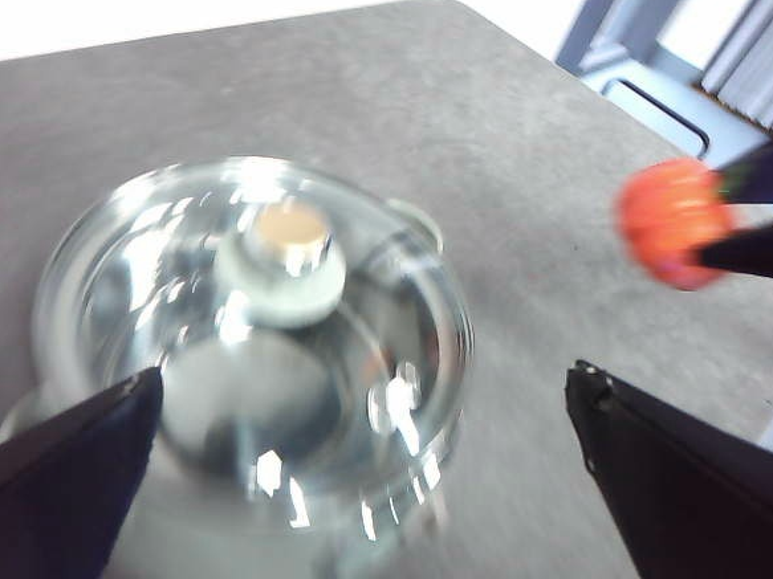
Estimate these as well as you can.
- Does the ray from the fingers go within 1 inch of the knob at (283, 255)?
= no
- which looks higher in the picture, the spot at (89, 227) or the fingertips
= the spot at (89, 227)
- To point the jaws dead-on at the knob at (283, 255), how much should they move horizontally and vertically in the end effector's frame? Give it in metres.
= 0.043 left; 0.032 down
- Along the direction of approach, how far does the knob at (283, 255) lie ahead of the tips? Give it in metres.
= 0.171
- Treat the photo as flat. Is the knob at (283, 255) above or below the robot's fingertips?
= above
